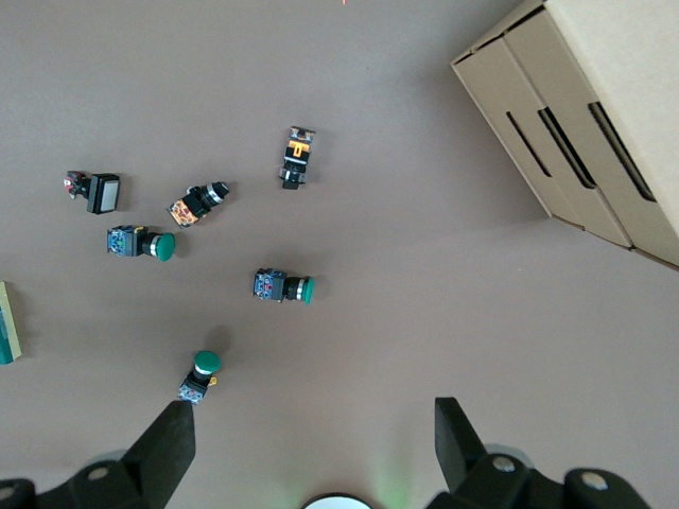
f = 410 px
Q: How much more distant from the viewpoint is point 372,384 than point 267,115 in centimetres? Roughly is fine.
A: 11
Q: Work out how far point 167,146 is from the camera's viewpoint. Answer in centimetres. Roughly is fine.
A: 52
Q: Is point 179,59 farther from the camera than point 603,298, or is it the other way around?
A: point 603,298
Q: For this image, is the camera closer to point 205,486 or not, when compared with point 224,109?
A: Nope.
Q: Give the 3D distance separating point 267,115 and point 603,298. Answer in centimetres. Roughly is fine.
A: 52
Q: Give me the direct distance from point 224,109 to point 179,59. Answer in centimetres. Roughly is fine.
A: 8
